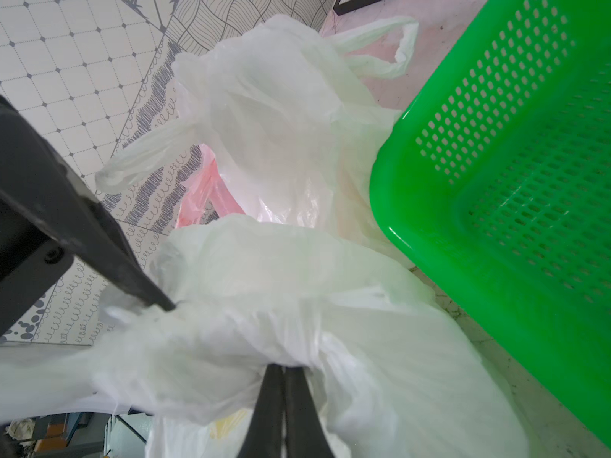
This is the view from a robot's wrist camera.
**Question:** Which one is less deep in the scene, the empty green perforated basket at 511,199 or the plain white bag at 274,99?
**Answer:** plain white bag

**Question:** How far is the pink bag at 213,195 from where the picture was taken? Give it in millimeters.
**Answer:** 342

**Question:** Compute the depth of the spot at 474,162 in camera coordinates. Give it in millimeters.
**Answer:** 257

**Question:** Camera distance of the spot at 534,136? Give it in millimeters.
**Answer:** 242

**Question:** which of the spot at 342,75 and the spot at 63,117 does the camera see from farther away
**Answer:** spot at 63,117

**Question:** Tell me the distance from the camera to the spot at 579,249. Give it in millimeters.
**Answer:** 206

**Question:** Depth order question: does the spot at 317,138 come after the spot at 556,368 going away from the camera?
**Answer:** yes

